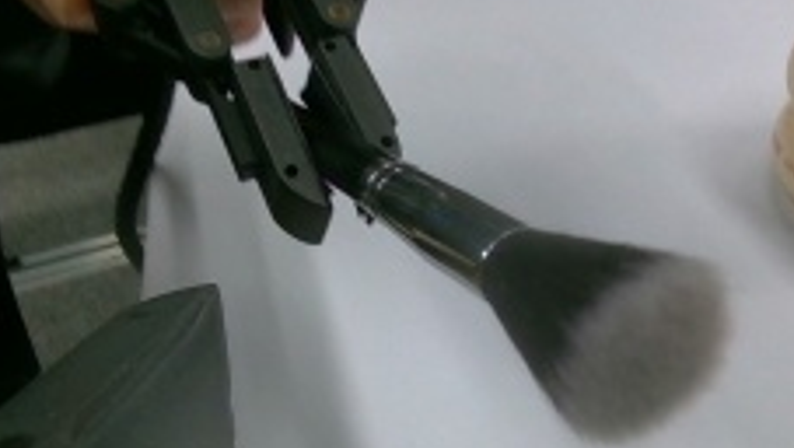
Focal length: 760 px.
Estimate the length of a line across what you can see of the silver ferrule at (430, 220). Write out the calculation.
Physical size: about 1.2 cm
Edges: (416, 242), (453, 186)
Size in the image = sqrt((453 - 416)^2 + (242 - 186)^2) = 67 px
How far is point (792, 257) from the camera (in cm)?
29.0
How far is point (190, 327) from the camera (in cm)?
8.3
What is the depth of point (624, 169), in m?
0.339
